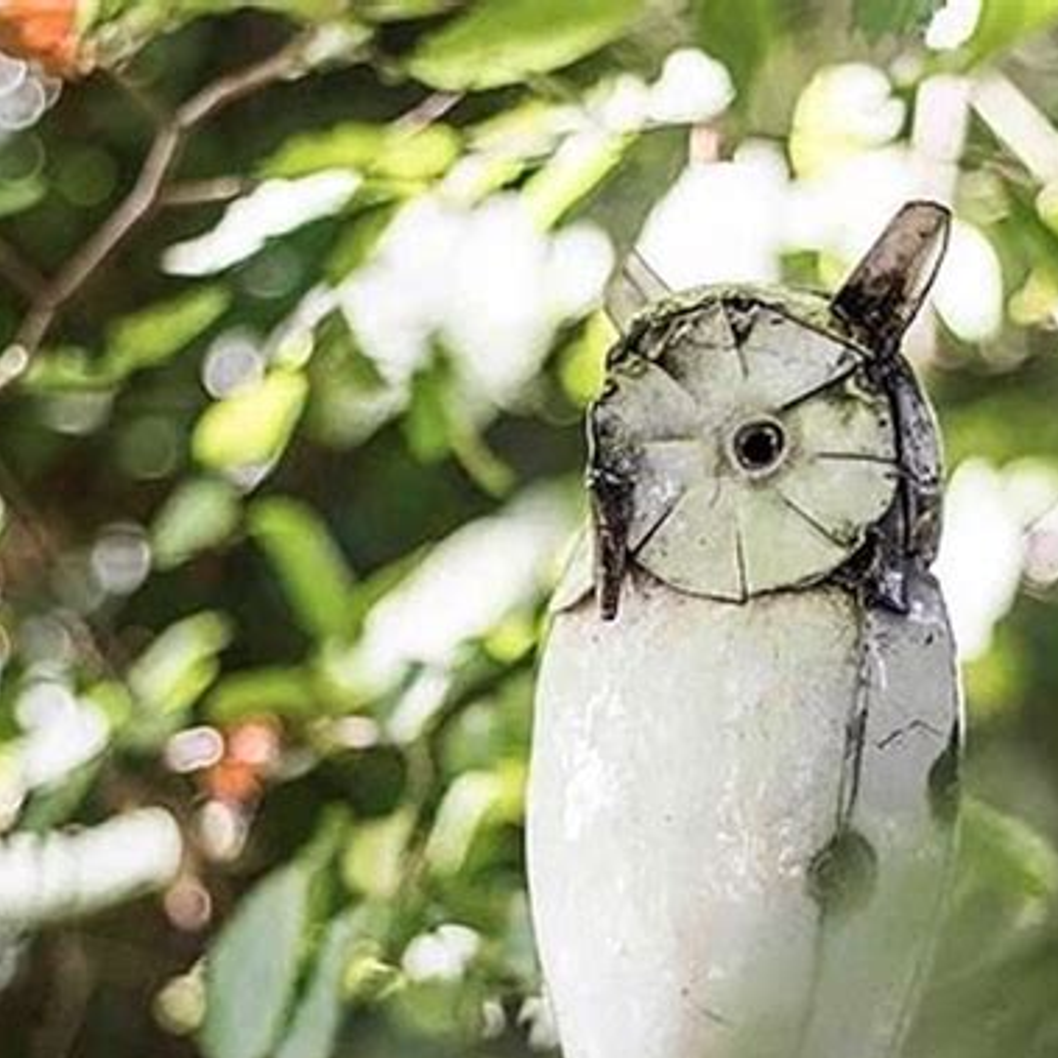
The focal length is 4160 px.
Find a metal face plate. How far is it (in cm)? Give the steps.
Location: (704, 462)
Edges: (643, 319), (838, 565)
Size in the image = sqrt((838 - 643)^2 + (565 - 319)^2) = 314 px
Physical size ≈ 9.4 cm
Distance = focal length * physical size / size in the image = 4160 * 9.4 / 314 = 124.5 cm
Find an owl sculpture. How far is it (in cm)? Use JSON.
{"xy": [746, 713], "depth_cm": 124.4}
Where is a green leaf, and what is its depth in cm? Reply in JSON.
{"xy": [314, 1042], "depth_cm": 158.8}
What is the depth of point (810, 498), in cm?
124.0
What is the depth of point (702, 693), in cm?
124.6
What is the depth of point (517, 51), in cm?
153.6
